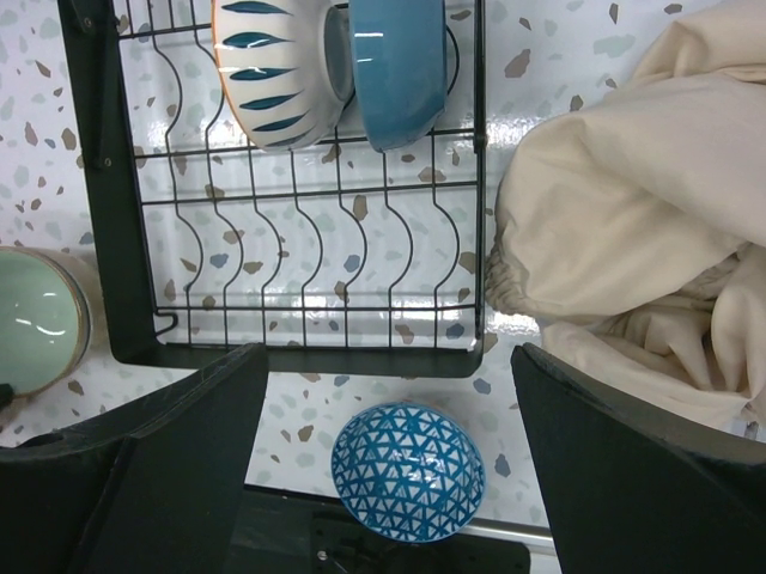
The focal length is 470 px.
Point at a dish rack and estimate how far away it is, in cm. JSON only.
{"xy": [333, 254], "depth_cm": 38.8}
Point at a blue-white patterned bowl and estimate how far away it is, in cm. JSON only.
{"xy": [408, 469], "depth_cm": 40.2}
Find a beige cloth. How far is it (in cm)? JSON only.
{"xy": [631, 209], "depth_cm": 27.7}
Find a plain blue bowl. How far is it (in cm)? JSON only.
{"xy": [397, 35], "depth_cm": 23.6}
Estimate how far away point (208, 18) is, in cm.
36.6
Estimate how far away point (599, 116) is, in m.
0.248
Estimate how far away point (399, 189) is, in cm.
36.0
